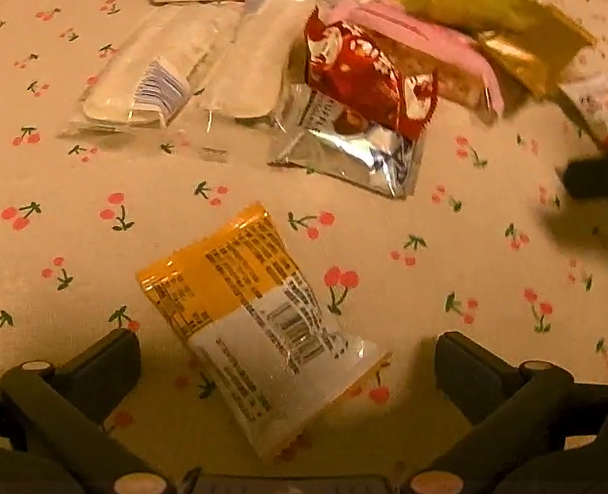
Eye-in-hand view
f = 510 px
[request] The surface at (x=594, y=88) farther than the surface at (x=304, y=328) by?
[reply] Approx. 4 inches.
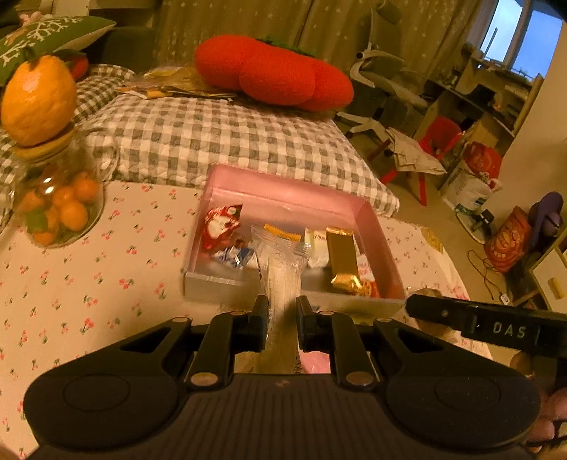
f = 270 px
[request] The surface at (x=99, y=242) farther than the surface at (x=226, y=432) by?
[reply] Approx. 9 inches.
